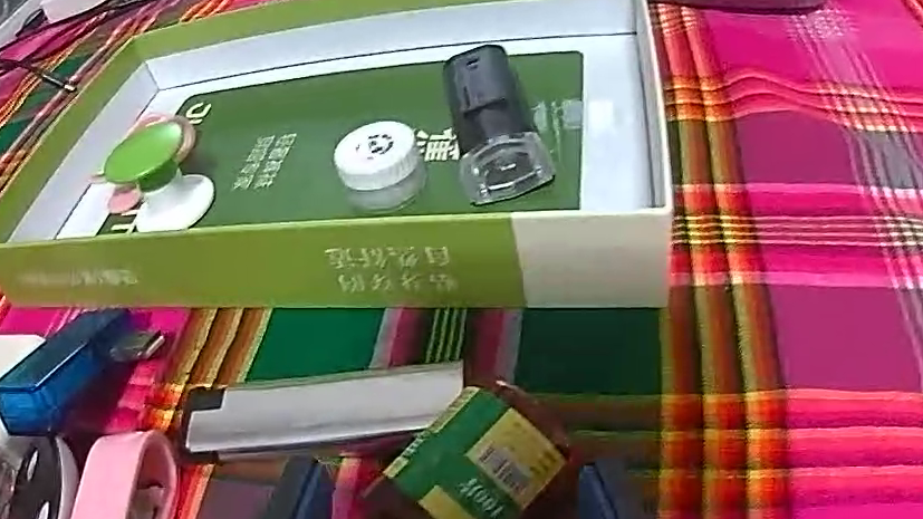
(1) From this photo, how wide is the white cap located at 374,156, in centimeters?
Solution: About 2.6 cm across.
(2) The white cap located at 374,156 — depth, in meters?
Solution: Roughly 0.208 m.
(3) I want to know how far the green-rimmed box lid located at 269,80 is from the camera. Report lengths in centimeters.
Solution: The camera is 29.4 cm from the green-rimmed box lid located at 269,80.
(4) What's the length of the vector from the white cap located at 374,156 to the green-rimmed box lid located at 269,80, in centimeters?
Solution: The distance is about 11.8 cm.
